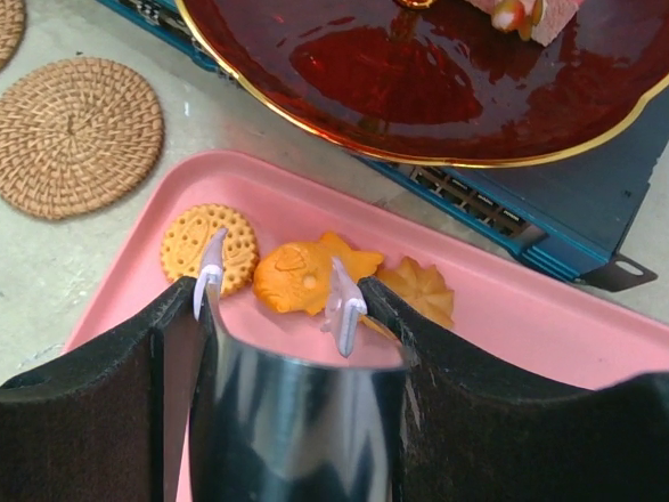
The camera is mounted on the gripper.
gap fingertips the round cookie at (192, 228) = 0.105 m
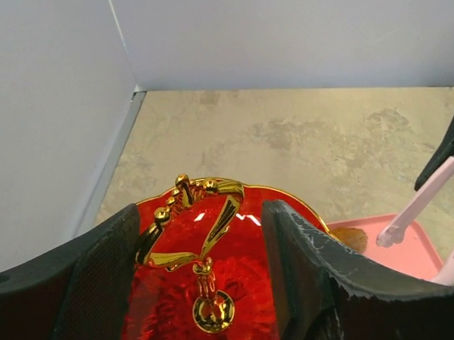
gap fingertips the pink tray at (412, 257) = 0.441 m
